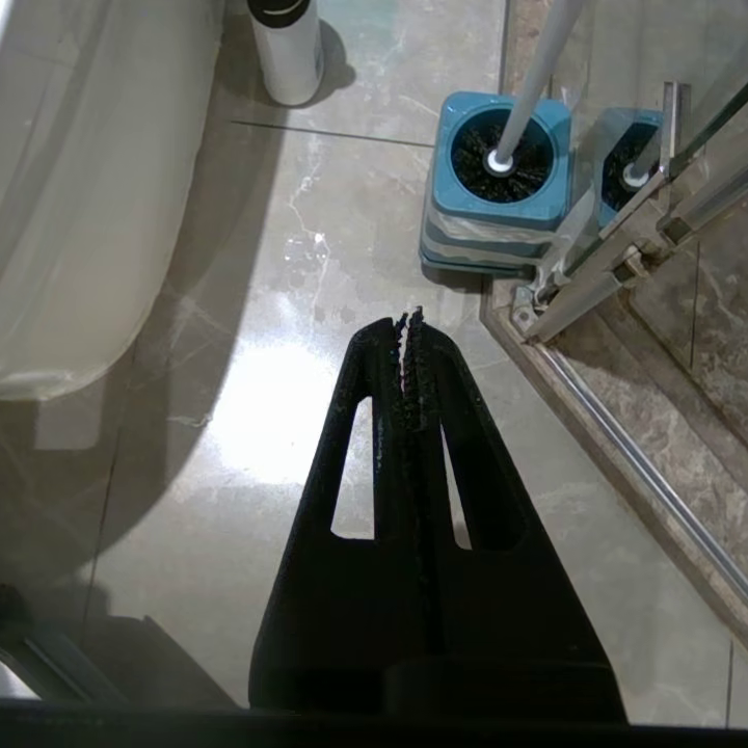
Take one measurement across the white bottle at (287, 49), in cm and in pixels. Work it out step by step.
Real size: about 5.9 cm
Endpoints: (259, 55), (321, 43)
Apparent size = sqrt((321 - 259)^2 + (55 - 43)^2) = 63 px
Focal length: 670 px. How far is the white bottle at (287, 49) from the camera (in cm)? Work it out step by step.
Depth = focal length * real size / apparent size = 670 * 5.9 / 63 = 62.7 cm
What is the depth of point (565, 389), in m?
0.610
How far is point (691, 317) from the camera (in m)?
0.641
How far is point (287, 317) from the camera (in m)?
0.667
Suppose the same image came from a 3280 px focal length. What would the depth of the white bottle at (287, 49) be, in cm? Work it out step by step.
Depth = focal length * real size / apparent size = 3280 * 5.9 / 63 = 307.2 cm
